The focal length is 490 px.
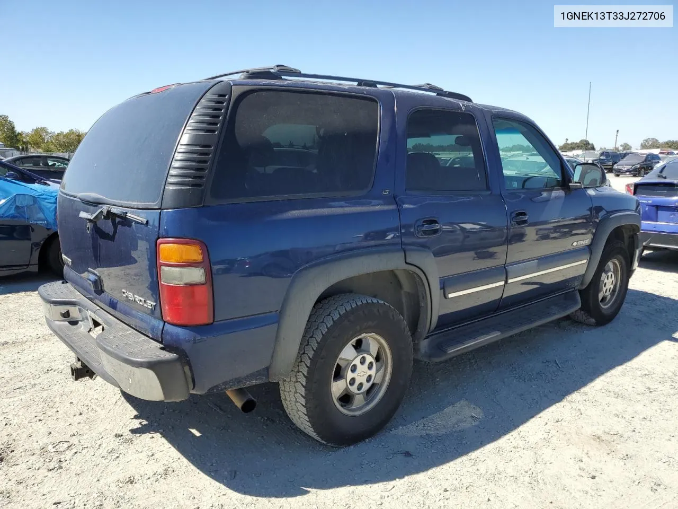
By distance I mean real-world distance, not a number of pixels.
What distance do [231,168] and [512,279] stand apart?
229 cm

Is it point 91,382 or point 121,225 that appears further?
point 91,382

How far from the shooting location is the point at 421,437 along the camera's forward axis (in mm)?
2883

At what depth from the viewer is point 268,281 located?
2.26 metres

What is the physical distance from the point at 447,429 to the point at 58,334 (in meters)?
2.41

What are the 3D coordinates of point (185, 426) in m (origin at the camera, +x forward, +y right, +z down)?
(2.96, -0.94, 1.04)

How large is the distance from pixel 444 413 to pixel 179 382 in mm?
1769

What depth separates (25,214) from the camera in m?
5.67

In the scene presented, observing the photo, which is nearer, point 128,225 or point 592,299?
point 128,225

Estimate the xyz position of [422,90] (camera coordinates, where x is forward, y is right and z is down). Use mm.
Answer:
(3391, 586, -1144)

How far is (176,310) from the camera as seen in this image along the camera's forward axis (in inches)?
84.0

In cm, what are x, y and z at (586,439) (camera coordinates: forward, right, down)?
(288, 147, 110)

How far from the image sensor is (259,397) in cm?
328

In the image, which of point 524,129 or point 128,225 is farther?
point 524,129

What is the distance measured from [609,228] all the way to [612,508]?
2744 mm

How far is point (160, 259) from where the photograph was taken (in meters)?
2.14

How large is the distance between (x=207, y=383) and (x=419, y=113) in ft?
6.68

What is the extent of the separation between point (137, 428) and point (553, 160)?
3.71 m

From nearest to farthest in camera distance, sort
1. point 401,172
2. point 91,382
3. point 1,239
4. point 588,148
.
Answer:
point 401,172 < point 91,382 < point 1,239 < point 588,148

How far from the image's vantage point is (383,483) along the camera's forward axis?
8.10 feet

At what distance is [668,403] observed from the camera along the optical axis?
335cm

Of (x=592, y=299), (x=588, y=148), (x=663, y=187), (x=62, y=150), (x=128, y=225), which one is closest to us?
(x=128, y=225)

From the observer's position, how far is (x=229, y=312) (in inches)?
86.0
